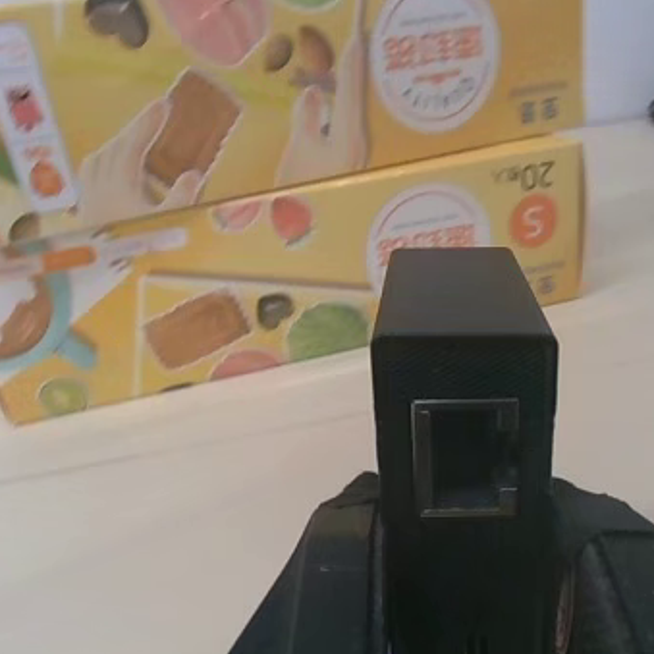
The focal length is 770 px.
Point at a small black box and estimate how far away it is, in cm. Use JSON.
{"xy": [463, 344], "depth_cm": 7.6}
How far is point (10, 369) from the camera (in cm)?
24.7
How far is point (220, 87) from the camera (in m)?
0.227
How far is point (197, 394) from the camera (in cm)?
26.3
